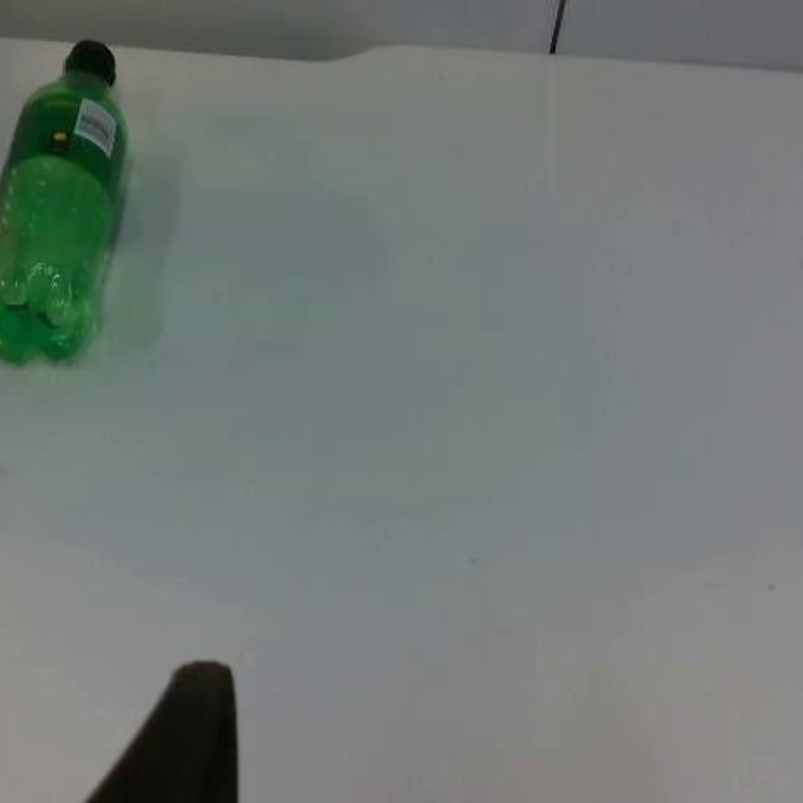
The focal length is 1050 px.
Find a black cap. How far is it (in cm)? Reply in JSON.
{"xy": [89, 56], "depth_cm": 63.2}
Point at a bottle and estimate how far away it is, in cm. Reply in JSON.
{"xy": [35, 277], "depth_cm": 49.2}
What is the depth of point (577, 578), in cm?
44.2
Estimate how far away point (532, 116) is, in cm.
65.4
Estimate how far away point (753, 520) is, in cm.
46.0
